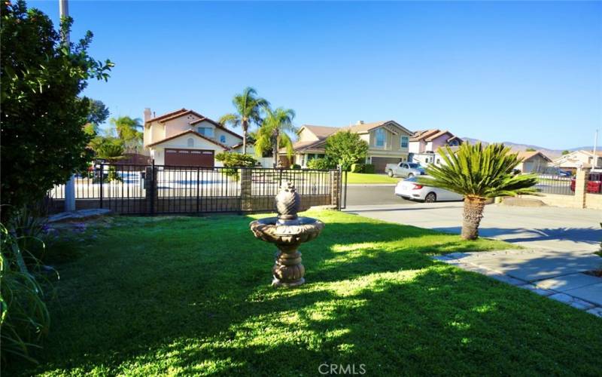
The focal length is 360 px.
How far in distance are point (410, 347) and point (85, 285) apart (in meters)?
3.85

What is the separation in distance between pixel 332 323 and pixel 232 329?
95cm

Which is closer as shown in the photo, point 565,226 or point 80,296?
point 80,296

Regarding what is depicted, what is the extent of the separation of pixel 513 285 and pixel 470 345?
214 centimetres

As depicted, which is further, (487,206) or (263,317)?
(487,206)

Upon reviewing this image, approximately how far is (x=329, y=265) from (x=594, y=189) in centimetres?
1814

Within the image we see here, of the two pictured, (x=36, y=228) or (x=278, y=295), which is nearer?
(x=278, y=295)

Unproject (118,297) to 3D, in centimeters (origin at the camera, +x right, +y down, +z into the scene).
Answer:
(-206, 123, 409)

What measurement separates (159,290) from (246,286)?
3.40ft

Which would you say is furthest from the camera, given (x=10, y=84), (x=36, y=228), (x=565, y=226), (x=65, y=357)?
(x=565, y=226)

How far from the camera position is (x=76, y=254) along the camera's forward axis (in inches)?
225

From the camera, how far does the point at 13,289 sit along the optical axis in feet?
10.5

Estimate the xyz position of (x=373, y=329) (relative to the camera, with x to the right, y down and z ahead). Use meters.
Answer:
(0.68, 1.31, 3.37)

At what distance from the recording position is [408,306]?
394cm

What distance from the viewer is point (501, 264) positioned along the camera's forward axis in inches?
232

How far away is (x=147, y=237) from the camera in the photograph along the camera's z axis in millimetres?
7383

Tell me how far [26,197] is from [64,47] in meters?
1.71

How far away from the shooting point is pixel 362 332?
3.33m

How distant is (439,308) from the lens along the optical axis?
3906mm

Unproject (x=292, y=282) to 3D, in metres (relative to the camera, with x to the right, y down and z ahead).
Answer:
(-0.11, 1.20, 4.64)

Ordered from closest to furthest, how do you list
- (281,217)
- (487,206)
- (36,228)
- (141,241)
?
1. (281,217)
2. (36,228)
3. (141,241)
4. (487,206)

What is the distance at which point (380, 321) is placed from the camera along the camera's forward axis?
3.55 metres

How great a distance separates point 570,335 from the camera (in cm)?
333
